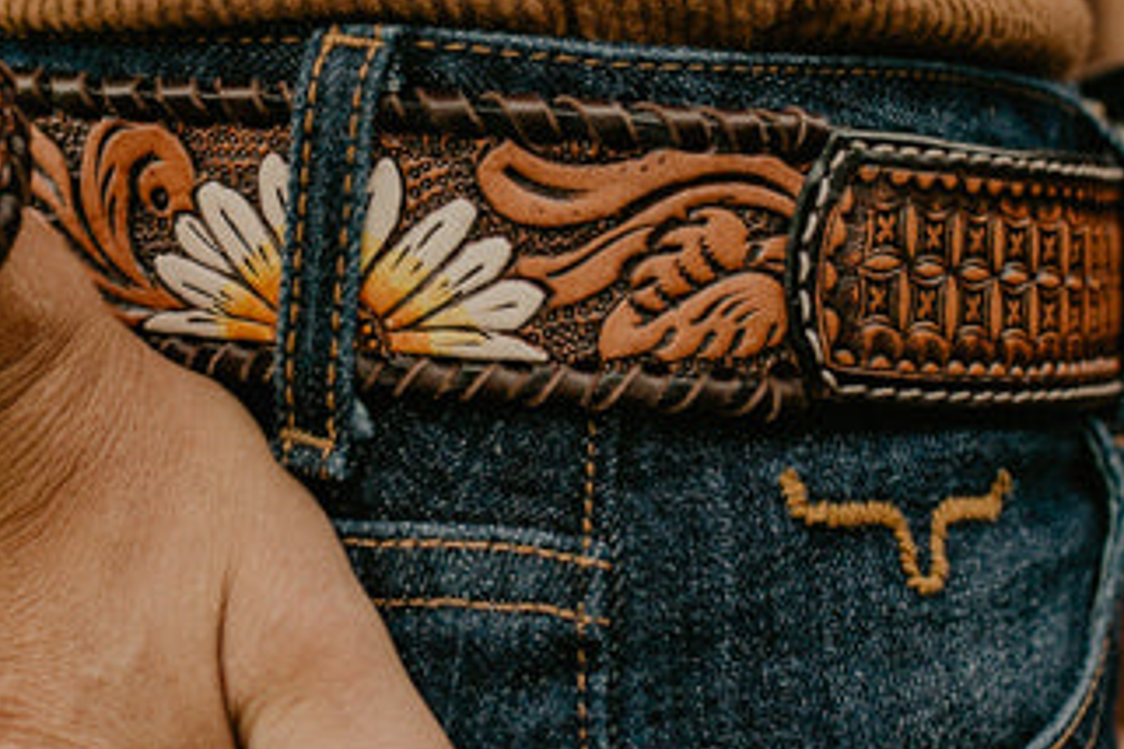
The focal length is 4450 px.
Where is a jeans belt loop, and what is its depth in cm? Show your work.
Pixel: (327, 246)
Endpoints: (306, 477), (344, 29)
Span in the image = √((344 - 306)² + (477 - 29)²) = 450 px
Physical span ≈ 5.7 cm
Depth = focal length × physical span / span in the image = 4450 × 5.7 / 450 = 56.4 cm
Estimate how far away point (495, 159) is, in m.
0.559
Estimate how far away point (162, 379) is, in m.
0.567
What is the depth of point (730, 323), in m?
0.563
